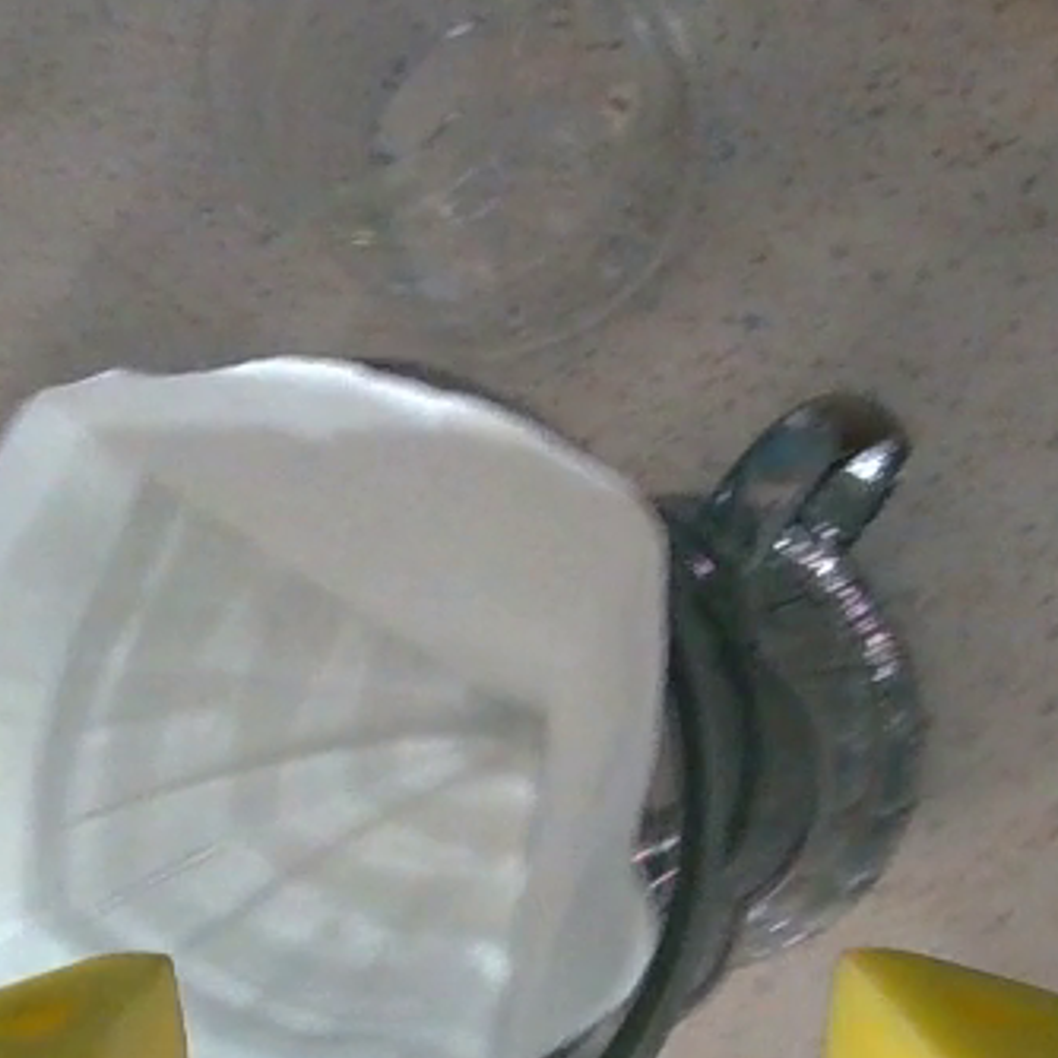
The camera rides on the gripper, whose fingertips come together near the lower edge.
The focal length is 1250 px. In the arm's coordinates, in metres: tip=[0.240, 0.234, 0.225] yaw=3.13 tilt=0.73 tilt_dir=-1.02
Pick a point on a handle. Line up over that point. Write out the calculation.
Handle: pixel (818, 470)
Spot straight below the gripper: (882, 833)
Error right in the picture ≈ -0.001 m
Error up in the picture ≈ 0.066 m
Picture right, in the arm's axes = (cos(yaw), sin(yaw)) = (cos(3.13), sin(3.13)) = (-1.000, 0.012)
Picture up, in the arm's axes = (-sin(yaw), cos(yaw)) = (-0.012, -1.000)
Move = error right · picture right + error up · picture up = -0.001 · (-1.000, 0.012) + 0.066 · (-0.012, -1.000) = (0.000, -0.066) m
New position = tip + move = (0.240, 0.234) + (0.000, -0.066) = (0.240, 0.168) m
Length of the move = √(0.000² + (-0.066)²) = 0.066 m
Lined up already (within 0.02 m)? 0.066 ≥ 0.02, so no
